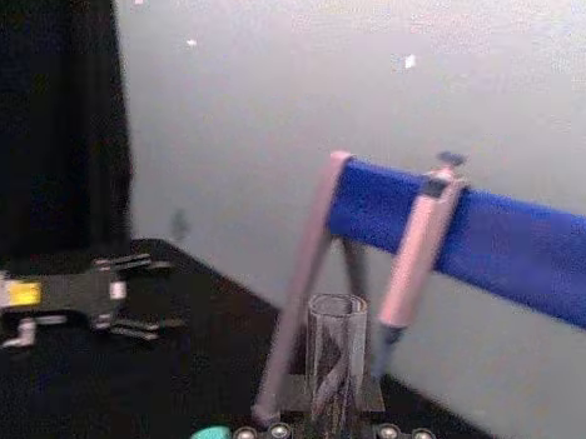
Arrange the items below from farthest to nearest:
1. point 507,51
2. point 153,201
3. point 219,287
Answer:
point 153,201 > point 219,287 > point 507,51

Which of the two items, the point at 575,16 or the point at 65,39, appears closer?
the point at 575,16

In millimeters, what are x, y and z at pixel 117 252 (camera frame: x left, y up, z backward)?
(325, -61, -920)

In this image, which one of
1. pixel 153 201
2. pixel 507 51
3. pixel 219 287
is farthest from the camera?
pixel 153 201

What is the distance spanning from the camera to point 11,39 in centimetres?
90.1

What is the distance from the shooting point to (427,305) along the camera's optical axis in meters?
0.541

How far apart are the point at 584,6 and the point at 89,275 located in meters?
0.485

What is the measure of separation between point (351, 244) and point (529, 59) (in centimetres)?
23.4

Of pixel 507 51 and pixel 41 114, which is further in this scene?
pixel 41 114

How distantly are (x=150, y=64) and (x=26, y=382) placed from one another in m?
0.598

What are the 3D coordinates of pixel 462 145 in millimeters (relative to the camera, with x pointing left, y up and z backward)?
(-167, 73, -483)

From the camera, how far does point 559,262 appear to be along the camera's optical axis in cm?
31.4

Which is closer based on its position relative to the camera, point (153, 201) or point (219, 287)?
point (219, 287)

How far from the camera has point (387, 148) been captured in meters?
0.553

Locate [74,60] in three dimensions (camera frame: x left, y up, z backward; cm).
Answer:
(42.4, 30.9, -97.5)

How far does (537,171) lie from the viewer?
0.430 meters

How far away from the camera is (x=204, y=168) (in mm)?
845

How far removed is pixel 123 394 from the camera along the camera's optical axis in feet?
1.746

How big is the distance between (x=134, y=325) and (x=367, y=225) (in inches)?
8.87

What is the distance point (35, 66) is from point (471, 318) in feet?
2.896

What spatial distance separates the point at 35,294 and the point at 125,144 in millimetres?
656

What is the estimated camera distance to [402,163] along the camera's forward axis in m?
0.540

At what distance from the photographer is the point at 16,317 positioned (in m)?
0.423
